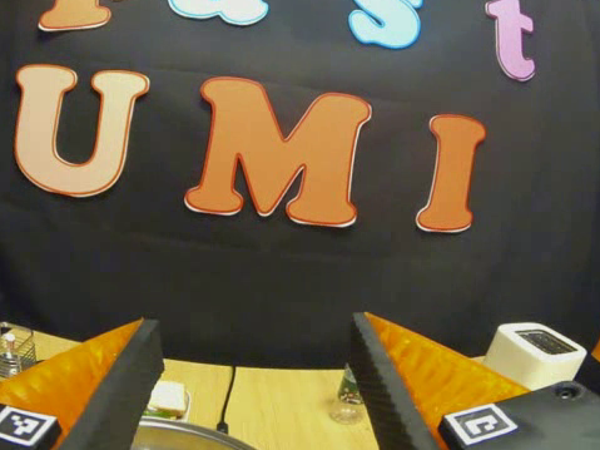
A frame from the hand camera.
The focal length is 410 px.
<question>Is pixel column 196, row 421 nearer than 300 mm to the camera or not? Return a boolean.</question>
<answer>False</answer>
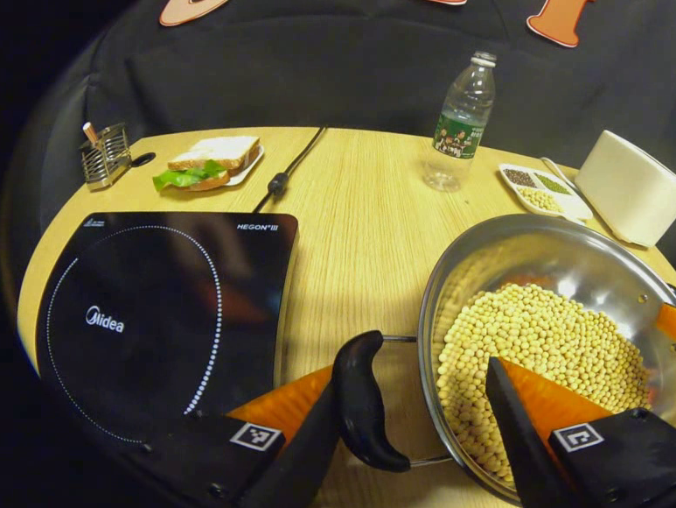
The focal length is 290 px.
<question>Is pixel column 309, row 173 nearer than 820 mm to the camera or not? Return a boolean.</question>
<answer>True</answer>
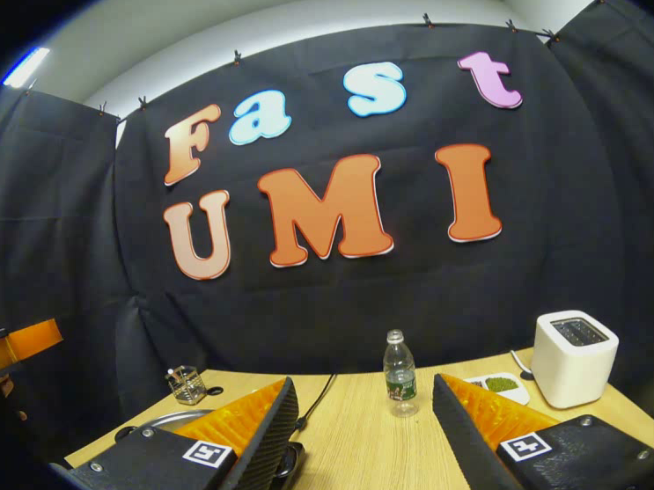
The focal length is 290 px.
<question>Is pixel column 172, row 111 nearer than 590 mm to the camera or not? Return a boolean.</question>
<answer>False</answer>
